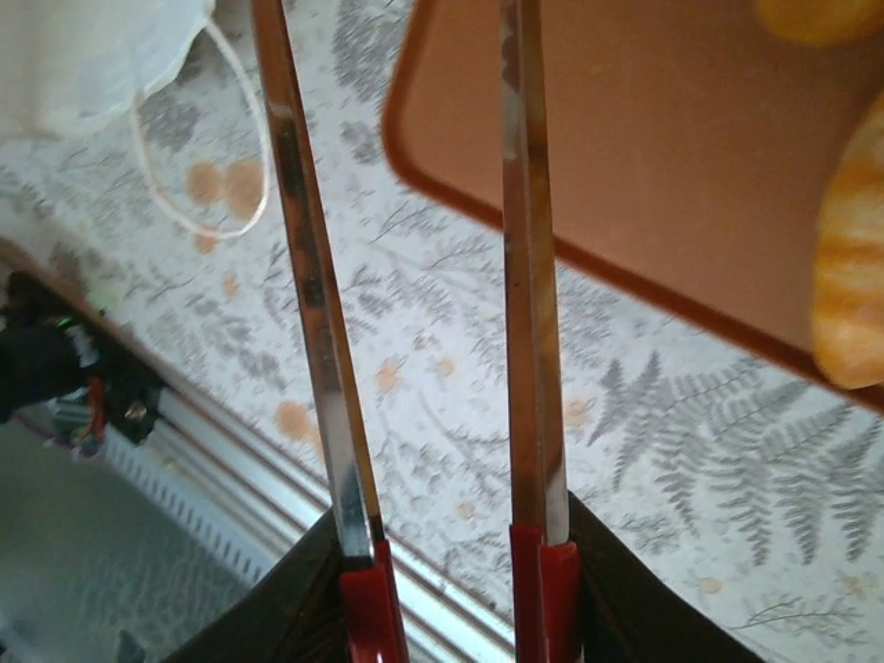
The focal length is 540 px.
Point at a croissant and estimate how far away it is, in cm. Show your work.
Position in the image: (848, 268)
Edges: (848, 142), (848, 388)
Span in the image = 388 − 142 = 246 px
Physical span ≈ 8.9 cm
Depth = focal length × physical span ÷ span in the image = 540 × 8.9 ÷ 246 = 19.5 cm
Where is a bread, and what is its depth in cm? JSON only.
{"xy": [805, 21], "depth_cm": 18.8}
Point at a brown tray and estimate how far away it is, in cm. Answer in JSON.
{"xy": [700, 130], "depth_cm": 22.7}
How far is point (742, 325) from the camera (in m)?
0.235
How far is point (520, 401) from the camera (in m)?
0.078
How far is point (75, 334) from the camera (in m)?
0.438
